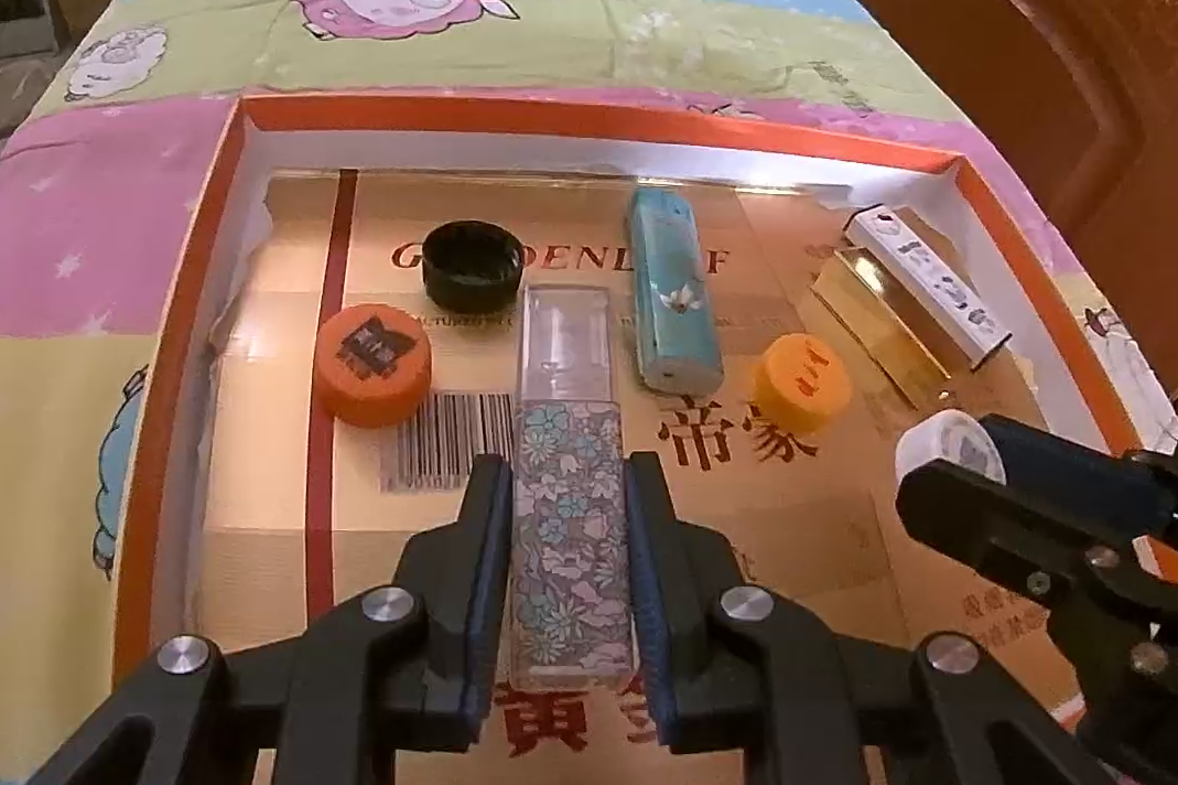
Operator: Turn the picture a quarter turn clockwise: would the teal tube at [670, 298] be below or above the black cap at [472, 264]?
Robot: below
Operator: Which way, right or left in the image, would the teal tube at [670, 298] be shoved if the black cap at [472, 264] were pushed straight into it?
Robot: right
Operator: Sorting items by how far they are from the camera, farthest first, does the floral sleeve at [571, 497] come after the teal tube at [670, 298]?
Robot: yes
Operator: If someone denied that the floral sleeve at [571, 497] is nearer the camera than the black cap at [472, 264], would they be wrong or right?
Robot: wrong
